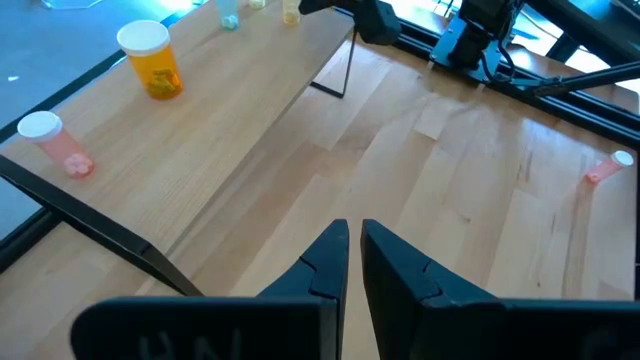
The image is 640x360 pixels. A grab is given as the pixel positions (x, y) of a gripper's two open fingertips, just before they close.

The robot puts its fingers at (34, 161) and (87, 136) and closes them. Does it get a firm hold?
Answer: Yes

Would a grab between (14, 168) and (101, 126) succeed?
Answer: Yes

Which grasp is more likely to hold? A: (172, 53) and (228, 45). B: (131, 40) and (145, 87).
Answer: B

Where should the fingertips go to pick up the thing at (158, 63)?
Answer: [[117, 68], [185, 51]]

